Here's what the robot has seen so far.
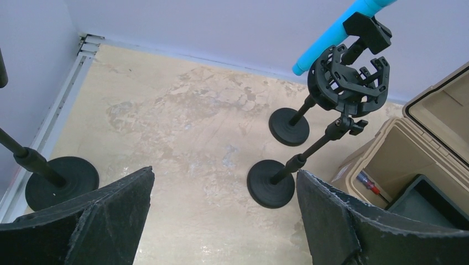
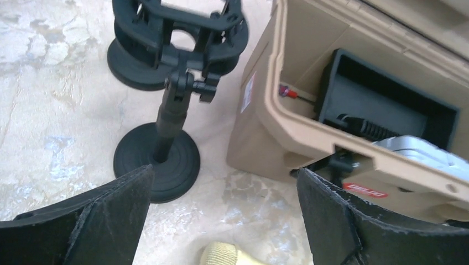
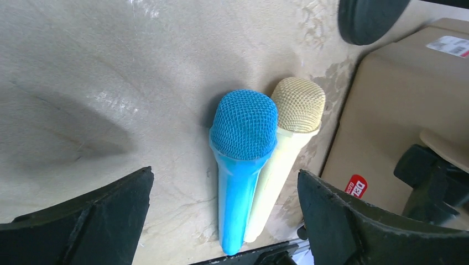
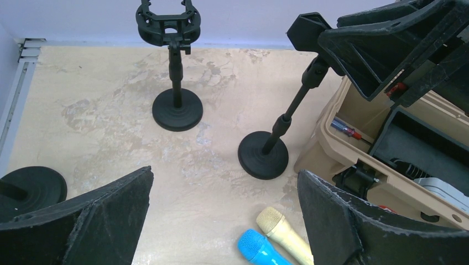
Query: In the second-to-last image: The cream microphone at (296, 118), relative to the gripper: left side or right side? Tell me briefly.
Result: From what I can see, right.
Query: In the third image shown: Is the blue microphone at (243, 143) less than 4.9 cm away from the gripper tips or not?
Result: yes
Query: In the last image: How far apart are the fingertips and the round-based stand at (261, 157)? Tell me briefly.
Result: Distance is 35.3 cm.
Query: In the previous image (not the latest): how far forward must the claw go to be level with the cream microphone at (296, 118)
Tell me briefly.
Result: 4.9 cm or so.
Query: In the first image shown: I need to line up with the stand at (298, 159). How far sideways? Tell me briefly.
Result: Approximately 11.3 cm to the right.
